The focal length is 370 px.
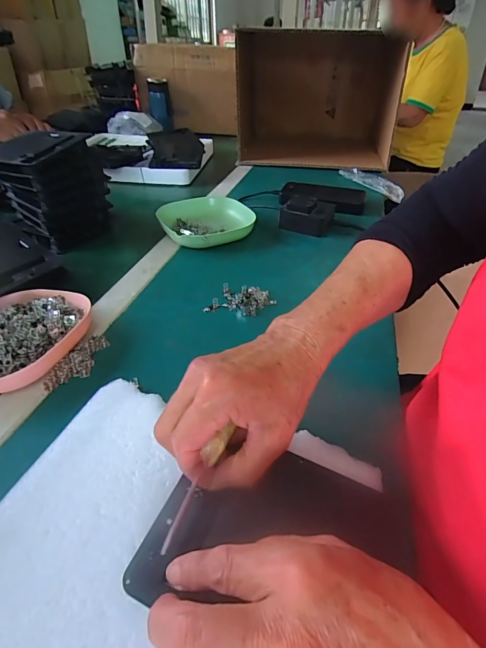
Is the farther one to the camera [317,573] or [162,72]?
[162,72]

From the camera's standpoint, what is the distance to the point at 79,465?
0.276m

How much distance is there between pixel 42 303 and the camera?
406 mm

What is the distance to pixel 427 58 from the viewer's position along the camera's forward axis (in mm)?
1187

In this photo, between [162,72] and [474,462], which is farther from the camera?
[162,72]

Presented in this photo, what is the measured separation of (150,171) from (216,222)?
26.5 centimetres

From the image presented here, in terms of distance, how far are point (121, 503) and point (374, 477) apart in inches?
6.71

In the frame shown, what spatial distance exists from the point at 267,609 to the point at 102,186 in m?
0.567

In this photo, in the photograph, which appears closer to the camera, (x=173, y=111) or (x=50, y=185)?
(x=50, y=185)

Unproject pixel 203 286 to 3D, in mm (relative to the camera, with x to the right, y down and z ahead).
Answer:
(-50, -50, 473)

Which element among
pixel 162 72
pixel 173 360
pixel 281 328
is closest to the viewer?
pixel 281 328

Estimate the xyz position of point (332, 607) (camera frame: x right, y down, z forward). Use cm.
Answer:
(3.6, 11.3, 15.9)

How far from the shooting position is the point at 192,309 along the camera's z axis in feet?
1.432

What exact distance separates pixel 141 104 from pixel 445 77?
105.2 cm

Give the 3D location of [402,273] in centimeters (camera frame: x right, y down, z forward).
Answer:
(12.8, -4.1, 29.4)

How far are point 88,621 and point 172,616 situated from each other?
76 mm

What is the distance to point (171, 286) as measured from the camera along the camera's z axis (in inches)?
18.46

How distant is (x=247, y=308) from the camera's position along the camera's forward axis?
43.5cm

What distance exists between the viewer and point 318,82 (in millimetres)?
984

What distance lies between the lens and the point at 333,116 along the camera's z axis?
1.042 metres

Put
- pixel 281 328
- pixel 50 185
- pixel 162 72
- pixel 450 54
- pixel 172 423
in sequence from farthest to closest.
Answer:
pixel 450 54 > pixel 162 72 > pixel 50 185 > pixel 281 328 > pixel 172 423

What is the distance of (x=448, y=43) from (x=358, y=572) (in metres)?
1.595

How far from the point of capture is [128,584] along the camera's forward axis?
20.7cm
